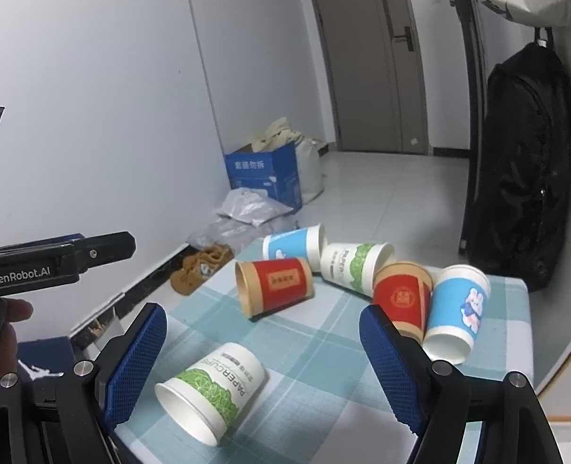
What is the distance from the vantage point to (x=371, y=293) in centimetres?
31.1

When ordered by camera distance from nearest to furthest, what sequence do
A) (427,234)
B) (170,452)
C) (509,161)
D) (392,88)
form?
(170,452)
(509,161)
(427,234)
(392,88)

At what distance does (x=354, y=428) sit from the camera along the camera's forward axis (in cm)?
19.6

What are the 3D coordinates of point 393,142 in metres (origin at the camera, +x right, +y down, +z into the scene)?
(0.904, -0.731, 2.233)

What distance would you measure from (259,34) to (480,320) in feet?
5.973

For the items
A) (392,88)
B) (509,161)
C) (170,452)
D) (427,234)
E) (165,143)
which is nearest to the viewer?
(170,452)

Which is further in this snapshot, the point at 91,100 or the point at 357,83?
the point at 357,83

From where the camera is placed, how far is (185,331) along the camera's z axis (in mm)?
322

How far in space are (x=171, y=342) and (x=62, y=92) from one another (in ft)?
2.853

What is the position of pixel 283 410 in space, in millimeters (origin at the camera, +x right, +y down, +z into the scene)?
(1, 157, 222)

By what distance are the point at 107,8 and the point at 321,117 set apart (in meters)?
1.959

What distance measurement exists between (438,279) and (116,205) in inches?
39.46

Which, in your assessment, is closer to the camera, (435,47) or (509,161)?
(509,161)

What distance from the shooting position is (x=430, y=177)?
66.78 inches

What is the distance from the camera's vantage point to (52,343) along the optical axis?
64.1cm

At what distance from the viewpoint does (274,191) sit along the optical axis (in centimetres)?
133.2

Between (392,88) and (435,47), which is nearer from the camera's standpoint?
(435,47)

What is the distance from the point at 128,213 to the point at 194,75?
674 mm

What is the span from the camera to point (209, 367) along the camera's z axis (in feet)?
0.681

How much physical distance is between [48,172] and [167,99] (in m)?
0.566

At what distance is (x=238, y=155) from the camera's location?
4.348 ft

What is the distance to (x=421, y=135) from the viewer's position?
6.798ft

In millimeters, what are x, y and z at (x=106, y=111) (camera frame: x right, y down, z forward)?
(-611, -415, 802)
